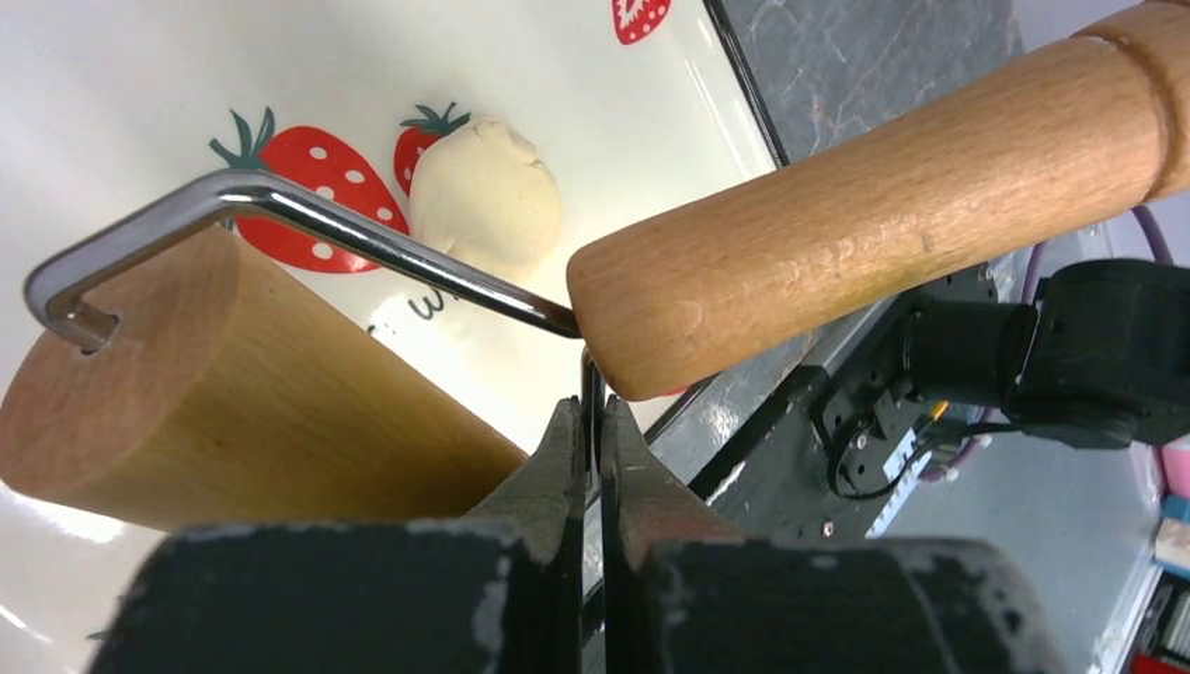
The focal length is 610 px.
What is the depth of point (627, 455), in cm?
10.7
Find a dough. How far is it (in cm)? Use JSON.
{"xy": [484, 202], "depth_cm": 21.7}
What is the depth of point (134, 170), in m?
0.175
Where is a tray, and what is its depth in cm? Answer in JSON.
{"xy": [605, 76], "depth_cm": 25.9}
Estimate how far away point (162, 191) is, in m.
0.179
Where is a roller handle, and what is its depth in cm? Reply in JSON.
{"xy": [1030, 155], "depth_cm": 9.3}
